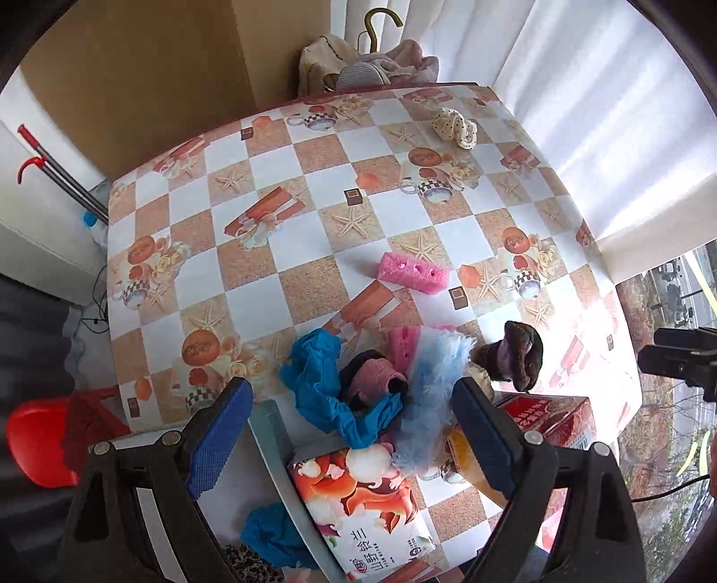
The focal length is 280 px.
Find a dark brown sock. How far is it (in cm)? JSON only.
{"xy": [520, 354], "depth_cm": 22.1}
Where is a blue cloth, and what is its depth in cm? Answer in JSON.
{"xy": [271, 536], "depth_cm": 19.3}
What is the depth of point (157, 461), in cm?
5.8
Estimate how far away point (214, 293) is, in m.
0.29
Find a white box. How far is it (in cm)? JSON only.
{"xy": [274, 442], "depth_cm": 20.7}
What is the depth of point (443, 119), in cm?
33.2
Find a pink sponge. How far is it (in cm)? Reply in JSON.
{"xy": [412, 271], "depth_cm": 26.2}
